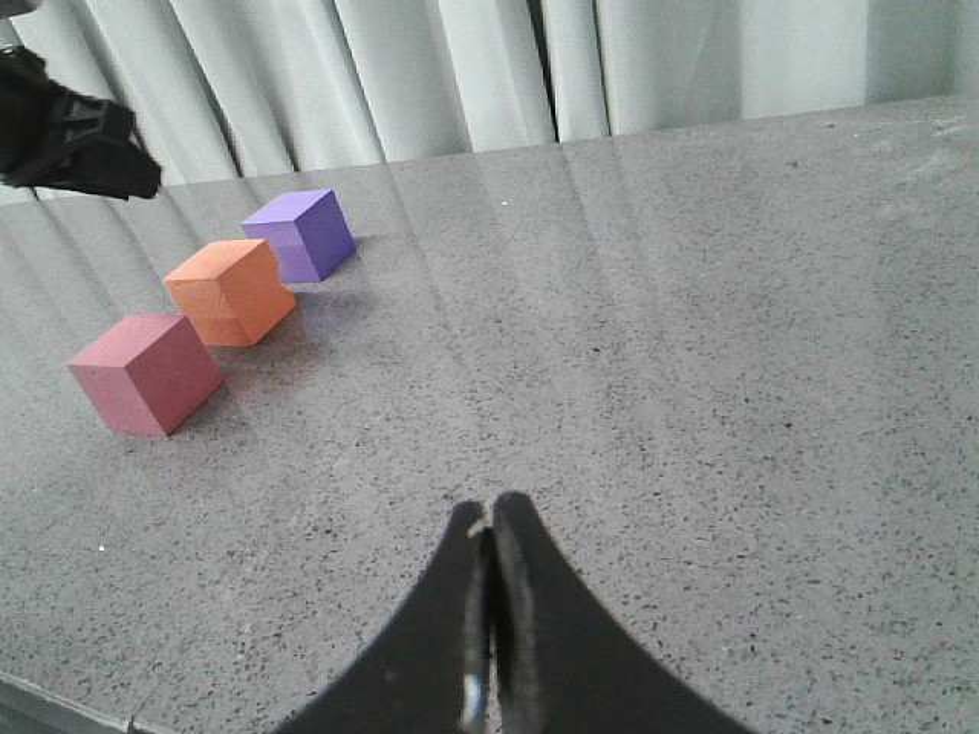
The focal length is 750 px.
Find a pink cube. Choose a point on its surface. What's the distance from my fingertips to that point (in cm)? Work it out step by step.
Where the fingertips would meet: at (503, 555), depth ~ 11.7 cm
Pink cube: at (147, 373), depth ~ 48.1 cm
Ahead = object depth - fingertip depth = 48.1 - 11.7 = 36.4 cm
Right of the fingertips ~ -21.7 cm
Down from the fingertips ~ -1.6 cm
Straight-line distance = sqrt(ahead**2 + right**2 + down**2) = sqrt(36.4**2 + (-21.7)**2 + (-1.6)**2) = 42.4 cm
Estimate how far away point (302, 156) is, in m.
0.945
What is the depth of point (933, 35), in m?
0.614
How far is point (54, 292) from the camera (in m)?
0.796
